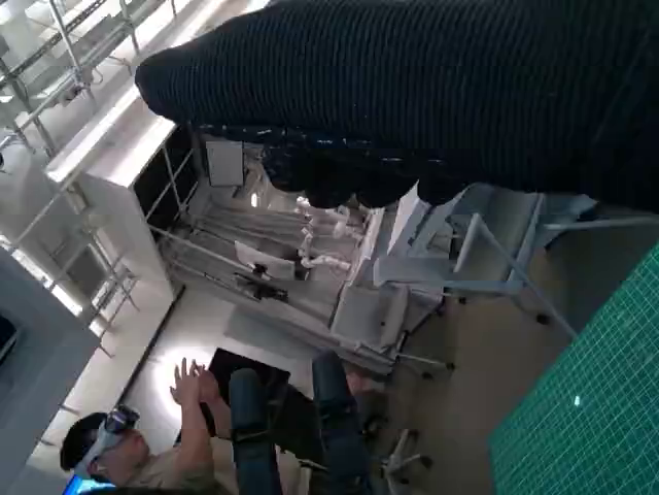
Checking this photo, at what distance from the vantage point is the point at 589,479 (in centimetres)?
36.0

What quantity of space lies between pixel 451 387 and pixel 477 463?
628 mm

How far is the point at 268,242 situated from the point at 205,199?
953mm

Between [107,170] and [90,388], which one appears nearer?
[107,170]

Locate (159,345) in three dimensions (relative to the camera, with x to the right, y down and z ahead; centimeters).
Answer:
(-176.6, 104.3, 430.9)

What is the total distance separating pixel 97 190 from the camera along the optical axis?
3032 mm

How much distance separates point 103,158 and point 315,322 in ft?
8.431

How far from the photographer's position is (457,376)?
2.536 meters

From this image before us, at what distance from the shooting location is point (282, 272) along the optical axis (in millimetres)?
3644

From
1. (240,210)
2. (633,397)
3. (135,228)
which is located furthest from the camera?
(240,210)

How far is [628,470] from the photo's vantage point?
12.98 inches

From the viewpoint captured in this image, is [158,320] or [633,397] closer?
[633,397]

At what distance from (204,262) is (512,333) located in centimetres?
345.5

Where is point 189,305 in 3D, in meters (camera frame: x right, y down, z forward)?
(-1.513, 0.653, 4.523)

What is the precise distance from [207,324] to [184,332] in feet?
0.802

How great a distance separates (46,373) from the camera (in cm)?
297.3

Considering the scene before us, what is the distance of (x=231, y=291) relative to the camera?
4.513 meters

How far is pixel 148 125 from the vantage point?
314.7 cm

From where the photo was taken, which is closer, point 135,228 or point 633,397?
point 633,397

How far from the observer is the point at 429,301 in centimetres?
325.9

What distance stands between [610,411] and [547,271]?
1727 millimetres

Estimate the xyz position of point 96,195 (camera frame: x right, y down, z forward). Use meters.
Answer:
(-1.752, -0.381, 3.113)

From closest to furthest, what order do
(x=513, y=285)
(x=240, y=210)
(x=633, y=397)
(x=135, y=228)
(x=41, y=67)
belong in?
(x=633, y=397)
(x=513, y=285)
(x=41, y=67)
(x=135, y=228)
(x=240, y=210)
